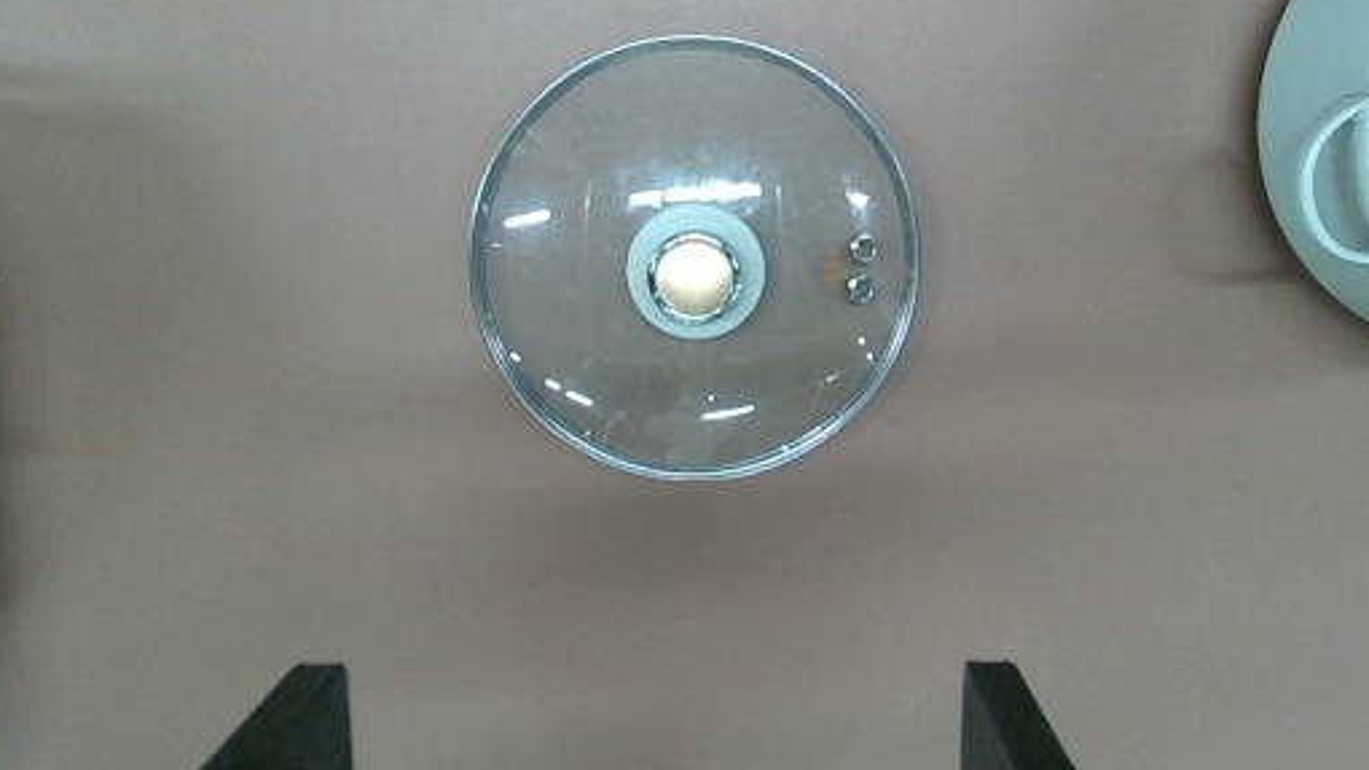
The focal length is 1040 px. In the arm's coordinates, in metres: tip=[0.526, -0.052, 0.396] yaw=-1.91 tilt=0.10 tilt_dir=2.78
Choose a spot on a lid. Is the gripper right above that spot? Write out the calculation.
Lid: pixel (696, 240)
Going straight down, the gripper lands at: (705, 286)
Gap right in the picture ≈ -0.004 m
Gap up in the picture ≈ 0.022 m
Picture right, in the arm's axes = (cos(yaw), sin(yaw)) = (cos(-1.91), sin(-1.91)) = (-0.333, -0.943)
Picture up, in the arm's axes = (-sin(yaw), cos(yaw)) = (0.943, -0.333)
Move = gap right × picture right + gap up × picture up = -0.004 × (-0.333, -0.943) + 0.022 × (0.943, -0.333) = (0.022, -0.004) m
New position = tip + move = (0.526, -0.052) + (0.022, -0.004) = (0.548, -0.056) m
Length of the move = √(0.022² + (-0.004)²) = 0.022 m
Lined up (within 0.02 m)? 0.022 ≥ 0.02, so no
